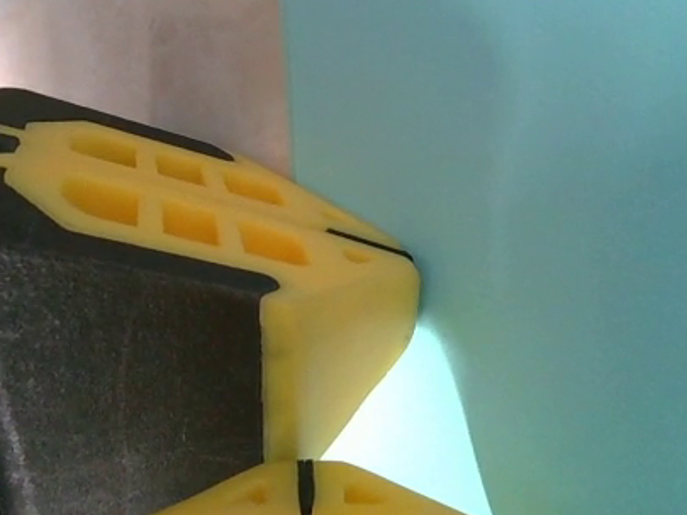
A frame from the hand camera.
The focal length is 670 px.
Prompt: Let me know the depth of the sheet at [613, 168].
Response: about 0.090 metres

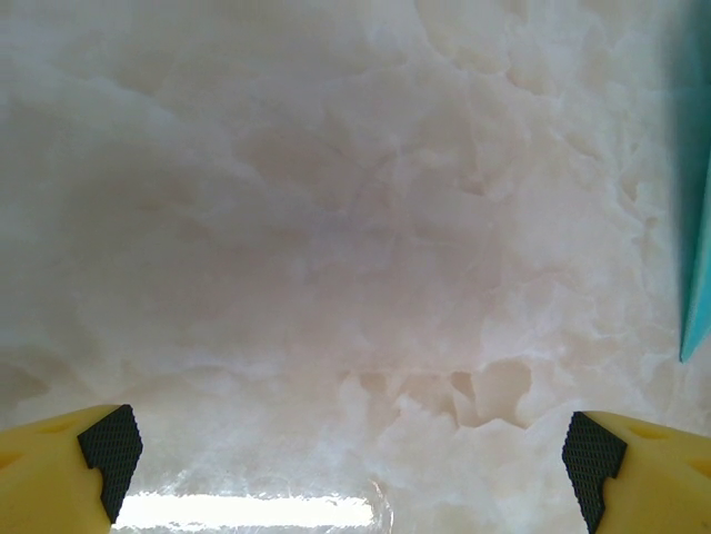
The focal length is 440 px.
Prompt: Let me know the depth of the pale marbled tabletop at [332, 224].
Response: about 0.135 metres

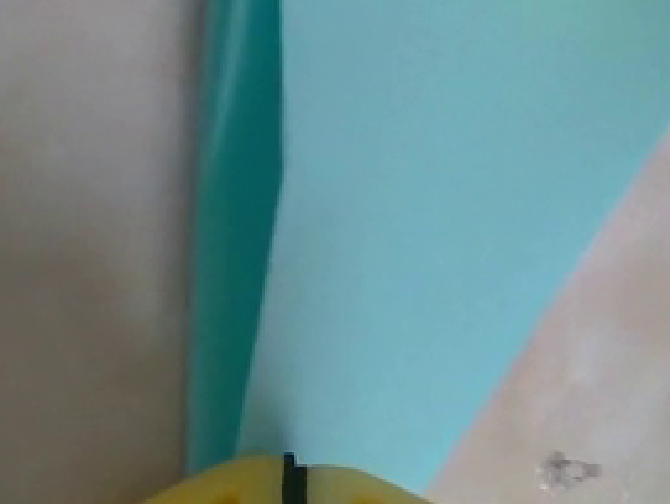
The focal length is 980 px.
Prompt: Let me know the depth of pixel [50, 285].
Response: about 0.085 metres

